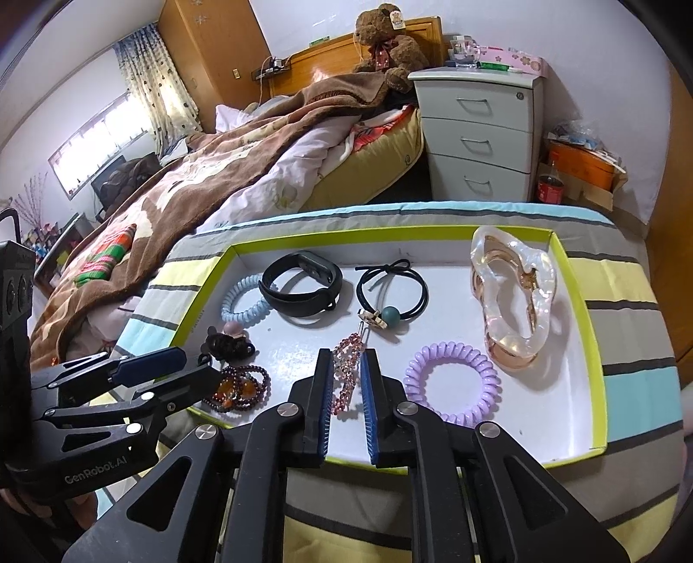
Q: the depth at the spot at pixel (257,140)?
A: 94.3 cm
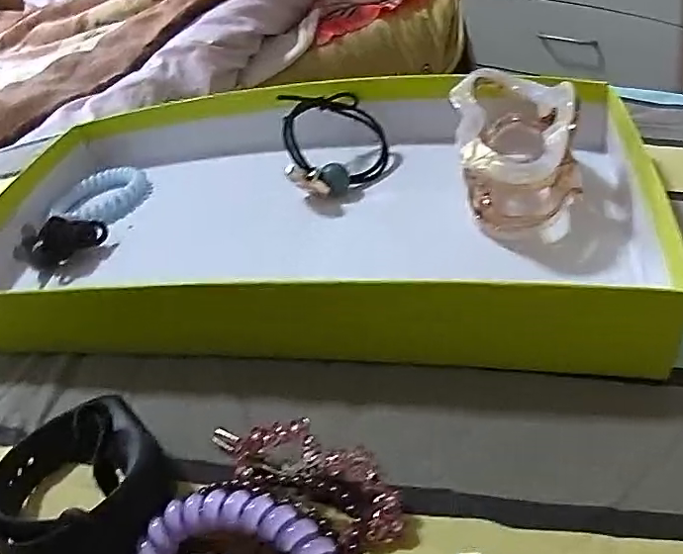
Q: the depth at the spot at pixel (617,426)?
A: 14.7 cm
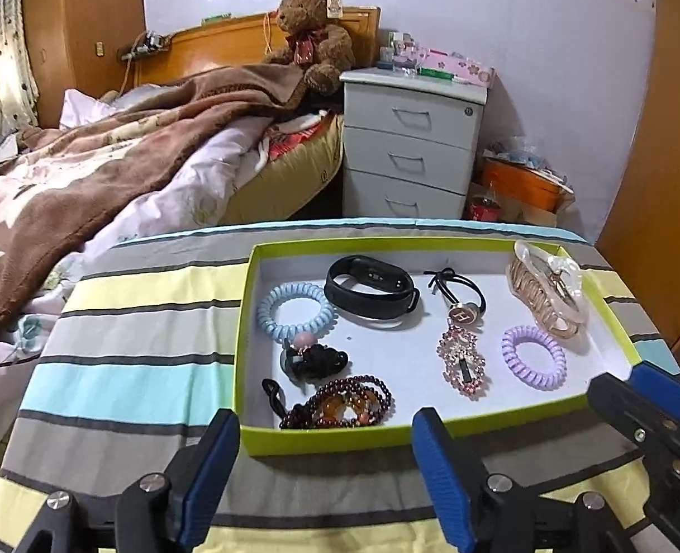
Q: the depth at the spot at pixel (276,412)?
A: 17.7 cm
